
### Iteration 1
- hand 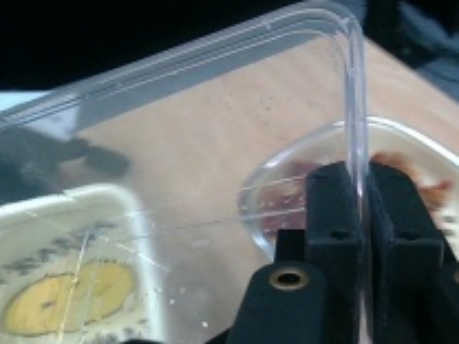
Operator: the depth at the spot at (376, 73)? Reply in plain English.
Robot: Maybe 58 cm.
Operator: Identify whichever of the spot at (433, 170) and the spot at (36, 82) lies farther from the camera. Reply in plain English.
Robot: The more distant is the spot at (36, 82).
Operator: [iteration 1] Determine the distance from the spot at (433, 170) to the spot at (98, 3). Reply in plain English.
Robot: Somewhere around 112 cm.

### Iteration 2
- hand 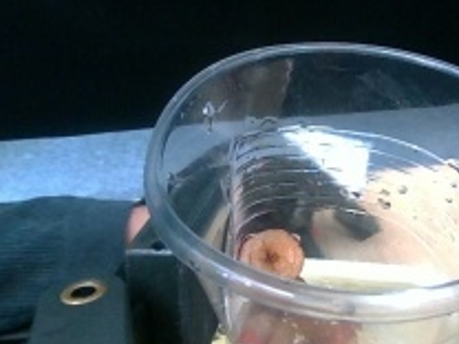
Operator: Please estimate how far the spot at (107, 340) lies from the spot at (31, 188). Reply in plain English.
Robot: Roughly 154 cm.
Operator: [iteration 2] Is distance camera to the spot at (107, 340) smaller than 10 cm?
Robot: Yes.
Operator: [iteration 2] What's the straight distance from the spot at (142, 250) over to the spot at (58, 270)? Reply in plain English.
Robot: Around 31 cm, point to point.
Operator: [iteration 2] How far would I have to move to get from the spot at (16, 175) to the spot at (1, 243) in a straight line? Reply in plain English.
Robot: About 127 cm, straight-line.
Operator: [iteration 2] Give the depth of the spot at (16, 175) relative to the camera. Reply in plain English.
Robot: Close to 155 cm.
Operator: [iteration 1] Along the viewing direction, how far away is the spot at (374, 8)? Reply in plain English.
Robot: 149 cm or so.
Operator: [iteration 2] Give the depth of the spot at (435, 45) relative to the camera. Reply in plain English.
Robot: It's about 119 cm away.
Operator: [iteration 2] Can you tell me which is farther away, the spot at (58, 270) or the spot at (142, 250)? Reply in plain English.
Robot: The spot at (58, 270), by depth.
